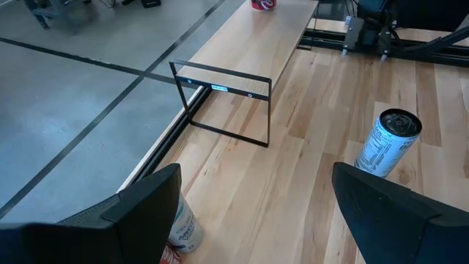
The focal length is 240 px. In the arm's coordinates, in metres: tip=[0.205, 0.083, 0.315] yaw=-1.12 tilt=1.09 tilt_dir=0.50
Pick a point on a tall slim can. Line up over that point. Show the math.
Tall slim can: at (387, 141)
Spot straight below the gripper: below the image
Offset right in the image ≈ 0.188 m
Offset up in the image ≈ 0.161 m
Image right, in the arm's axes = (cos(yaw), sin(yaw)) = (cos(-1.12), sin(-1.12)) = (0.436, -0.900)
Image up, in the arm's axes = (-sin(yaw), cos(yaw)) = (0.900, 0.436)
Move = offset right × image right + offset up × image up = 0.188 × (0.436, -0.900) + 0.161 × (0.900, 0.436) = (0.227, -0.099) m
Goal = tip + move = (0.205, 0.083) + (0.227, -0.099) = (0.432, -0.016) m
Length of the move = √(0.227² + (-0.099)²) = 0.248 m
Lined up before the move (within 0.02 m)? 0.248 ≥ 0.02, so no
